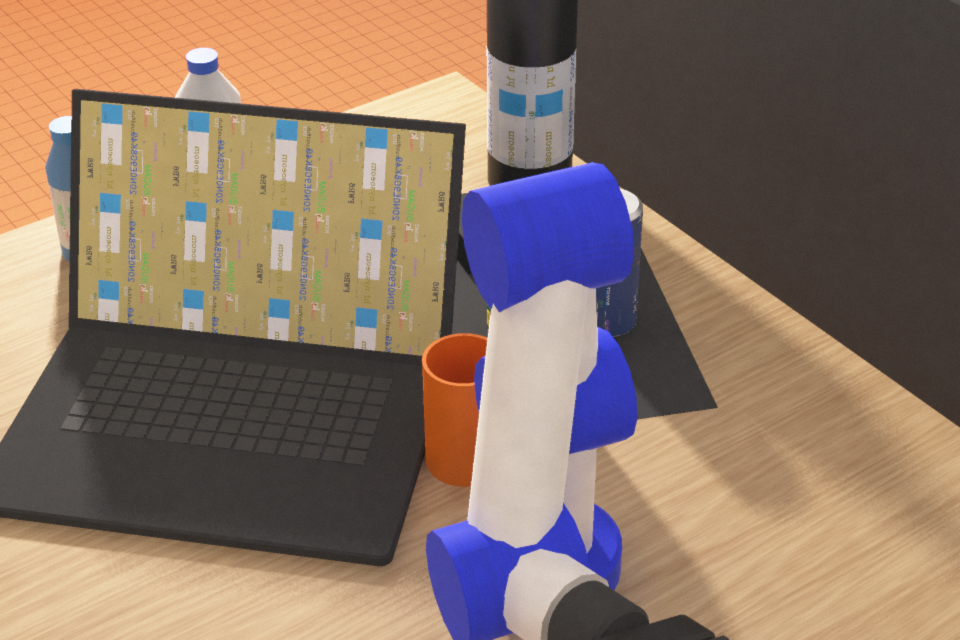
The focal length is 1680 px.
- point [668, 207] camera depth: 1.98 metres
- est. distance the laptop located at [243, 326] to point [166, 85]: 2.12 metres
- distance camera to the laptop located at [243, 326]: 1.51 metres
